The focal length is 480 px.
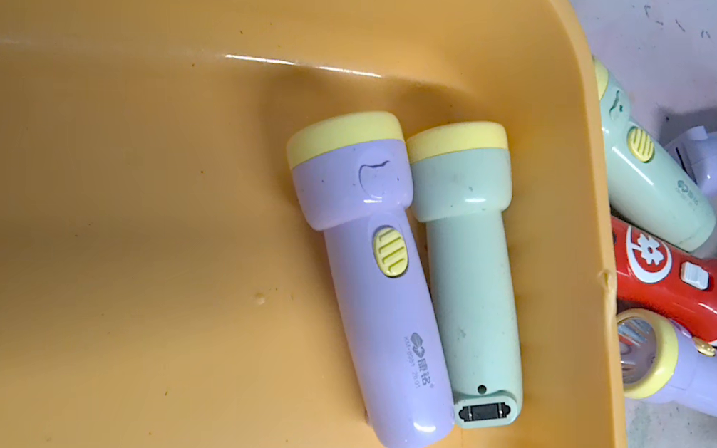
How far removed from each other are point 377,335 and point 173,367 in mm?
79

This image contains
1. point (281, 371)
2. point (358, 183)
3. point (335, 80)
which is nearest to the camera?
point (358, 183)

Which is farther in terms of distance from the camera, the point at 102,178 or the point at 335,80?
the point at 335,80

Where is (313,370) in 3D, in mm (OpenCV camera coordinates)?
(-19, 60, 204)

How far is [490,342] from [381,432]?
57mm

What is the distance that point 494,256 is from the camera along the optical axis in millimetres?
198

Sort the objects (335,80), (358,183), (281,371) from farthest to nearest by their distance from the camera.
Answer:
1. (335,80)
2. (281,371)
3. (358,183)

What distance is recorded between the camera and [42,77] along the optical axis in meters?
0.19

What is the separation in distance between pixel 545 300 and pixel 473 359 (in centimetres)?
4.1

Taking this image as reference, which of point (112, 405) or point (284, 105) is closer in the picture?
point (112, 405)

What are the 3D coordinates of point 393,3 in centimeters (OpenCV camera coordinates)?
(1.5, -7.7, 20.0)

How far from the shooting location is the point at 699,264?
243 millimetres

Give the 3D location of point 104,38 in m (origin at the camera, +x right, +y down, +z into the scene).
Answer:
(-0.089, -0.059, 0.200)

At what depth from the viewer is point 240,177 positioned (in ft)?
0.68

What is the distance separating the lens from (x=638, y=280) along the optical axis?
9.18 inches

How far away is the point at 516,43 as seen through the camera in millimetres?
199

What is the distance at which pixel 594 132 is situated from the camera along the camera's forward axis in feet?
0.59

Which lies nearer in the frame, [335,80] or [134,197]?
[134,197]

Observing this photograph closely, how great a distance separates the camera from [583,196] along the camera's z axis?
0.18 metres

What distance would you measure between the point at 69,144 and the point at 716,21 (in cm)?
38.3

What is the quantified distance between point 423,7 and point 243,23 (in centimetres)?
7.0

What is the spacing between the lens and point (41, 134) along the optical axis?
190mm

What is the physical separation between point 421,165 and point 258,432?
123 mm
